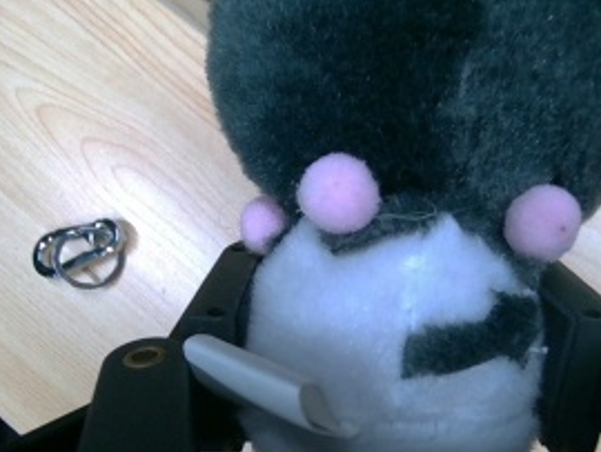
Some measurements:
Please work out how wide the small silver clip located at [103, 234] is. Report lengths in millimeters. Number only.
31
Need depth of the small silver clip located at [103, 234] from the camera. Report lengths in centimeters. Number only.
22.9
